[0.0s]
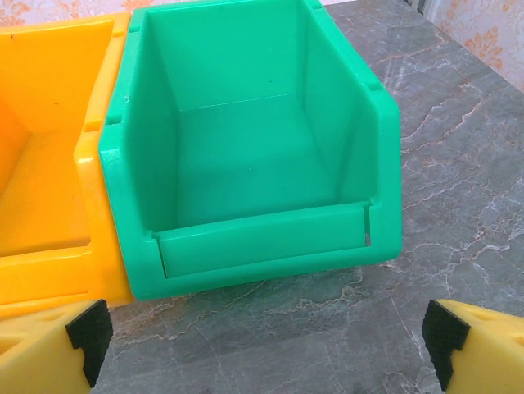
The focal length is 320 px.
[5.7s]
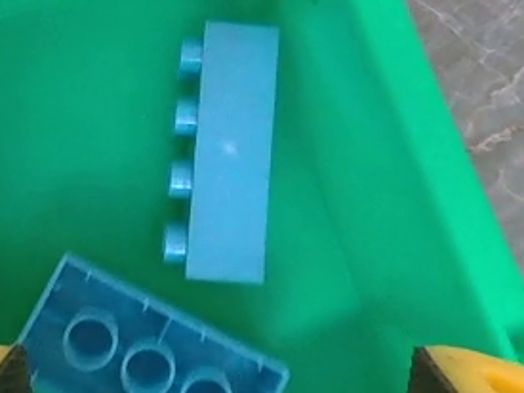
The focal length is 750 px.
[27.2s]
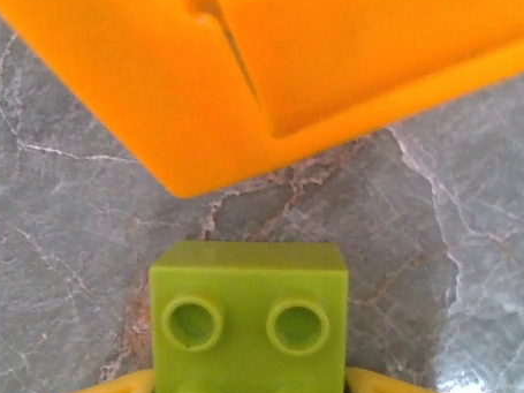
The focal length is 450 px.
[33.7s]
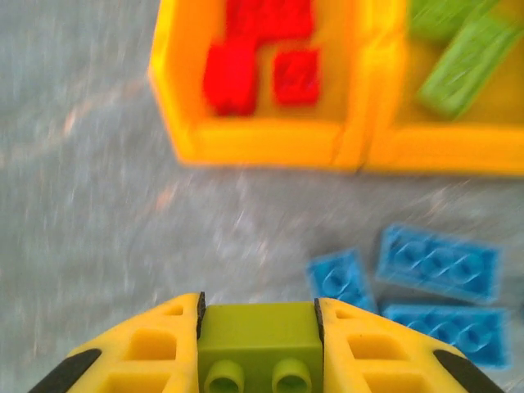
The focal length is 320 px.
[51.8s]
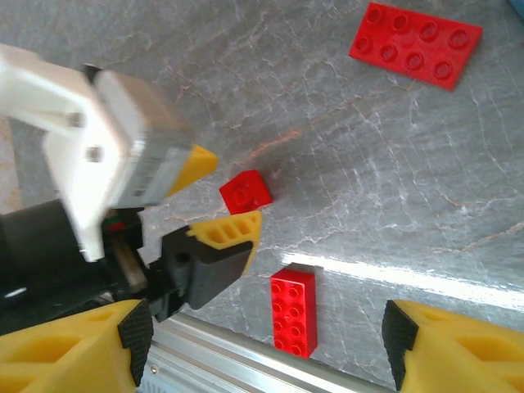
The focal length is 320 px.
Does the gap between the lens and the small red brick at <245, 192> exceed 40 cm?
no
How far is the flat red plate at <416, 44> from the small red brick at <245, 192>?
about 15.3 cm
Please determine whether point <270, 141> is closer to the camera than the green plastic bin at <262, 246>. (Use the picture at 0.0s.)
no
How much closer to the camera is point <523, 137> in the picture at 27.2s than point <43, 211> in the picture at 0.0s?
12.3 cm
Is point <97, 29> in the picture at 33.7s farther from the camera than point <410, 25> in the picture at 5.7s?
yes
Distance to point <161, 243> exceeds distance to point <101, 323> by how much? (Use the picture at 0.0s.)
about 4.5 cm
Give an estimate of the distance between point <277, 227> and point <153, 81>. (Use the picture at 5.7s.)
about 5.5 cm
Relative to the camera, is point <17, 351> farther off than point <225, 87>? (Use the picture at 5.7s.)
no
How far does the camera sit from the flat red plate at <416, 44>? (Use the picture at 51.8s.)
about 17.8 cm
